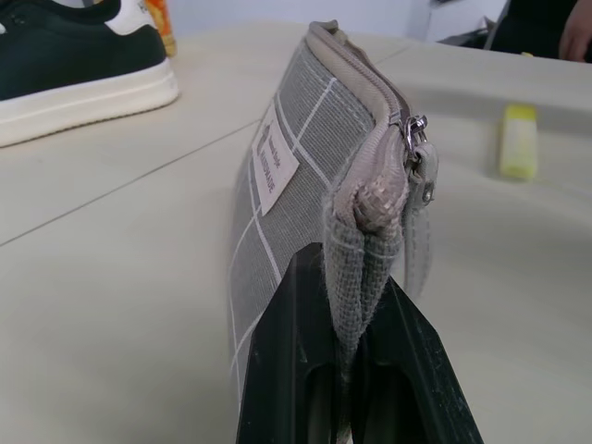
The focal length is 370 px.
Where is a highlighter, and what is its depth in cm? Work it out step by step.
Pixel: (518, 140)
Edges: (499, 142), (537, 142)
Span in the image = 537 - 499 = 38 px
Real span ≈ 2.9 cm
Depth = focal length * real span / span in the image = 370 * 2.9 / 38 = 28.2 cm
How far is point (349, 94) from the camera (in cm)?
11.6
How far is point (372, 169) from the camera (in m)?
0.067
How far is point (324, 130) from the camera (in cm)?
12.4
